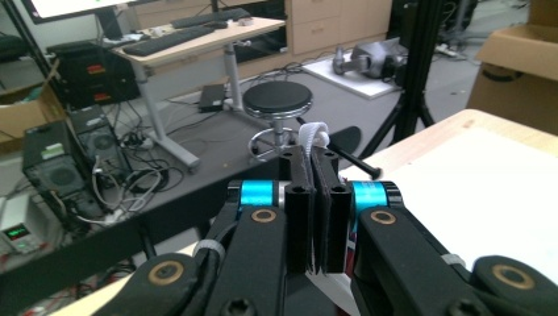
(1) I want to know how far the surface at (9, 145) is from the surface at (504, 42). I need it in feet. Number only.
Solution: 9.5
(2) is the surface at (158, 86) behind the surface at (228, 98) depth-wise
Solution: No.
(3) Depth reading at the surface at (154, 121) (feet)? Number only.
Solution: 5.5
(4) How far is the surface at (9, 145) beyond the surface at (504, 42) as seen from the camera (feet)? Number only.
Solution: 1.6
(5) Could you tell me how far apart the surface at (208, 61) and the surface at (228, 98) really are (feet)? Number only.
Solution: 1.6
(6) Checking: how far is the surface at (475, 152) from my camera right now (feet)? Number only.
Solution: 1.6
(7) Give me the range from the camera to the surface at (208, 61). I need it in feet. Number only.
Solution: 5.9
